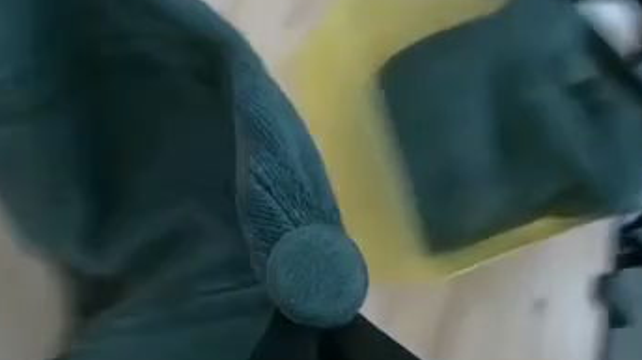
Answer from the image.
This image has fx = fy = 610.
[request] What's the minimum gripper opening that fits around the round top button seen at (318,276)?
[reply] 1.6 centimetres
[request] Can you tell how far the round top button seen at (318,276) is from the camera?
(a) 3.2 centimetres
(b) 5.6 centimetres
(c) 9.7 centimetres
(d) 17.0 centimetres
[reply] (c) 9.7 centimetres
